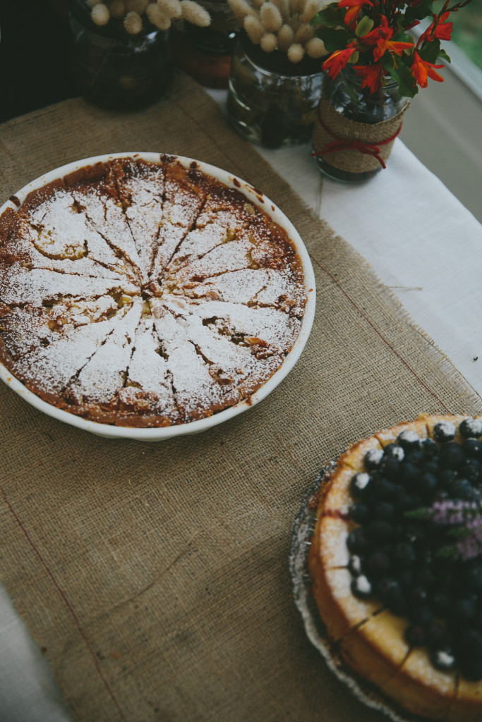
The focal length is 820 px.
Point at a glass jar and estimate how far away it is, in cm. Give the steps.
Location: (356, 126)
Endpoints: (339, 180), (368, 89)
Size in pixels = √((368 − 339)² + (180 − 89)²) = 96 px
Real size ≈ 10.0 cm
Distance = focal length × real size ÷ size in pixels = 820 × 10.0 ÷ 96 = 85.4 cm
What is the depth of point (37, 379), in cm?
73.0
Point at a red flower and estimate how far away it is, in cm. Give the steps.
Location: (384, 40)
Endpoints: (366, 33), (407, 49)
Size in pixels = √((407 − 366)² + (49 − 33)²) = 44 px
Real size ≈ 3.9 cm
Distance = focal length × real size ÷ size in pixels = 820 × 3.9 ÷ 44 = 72.7 cm
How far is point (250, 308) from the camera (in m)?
0.79
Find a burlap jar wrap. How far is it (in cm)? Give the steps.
Location: (354, 134)
Endpoints: (312, 132), (392, 146)
Size in pixels = √((392 − 312)² + (146 − 132)²) = 81 px
Real size ≈ 8.6 cm
Distance = focal length × real size ÷ size in pixels = 820 × 8.6 ÷ 81 = 87.1 cm
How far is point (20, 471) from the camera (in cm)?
75.0
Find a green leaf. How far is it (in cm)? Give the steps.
Location: (399, 74)
Endpoints: (389, 56), (414, 92)
Size in pixels = √((414 − 389)² + (92 − 56)²) = 44 px
Real size ≈ 4.1 cm
Distance = focal length × real size ÷ size in pixels = 820 × 4.1 ÷ 44 = 76.4 cm
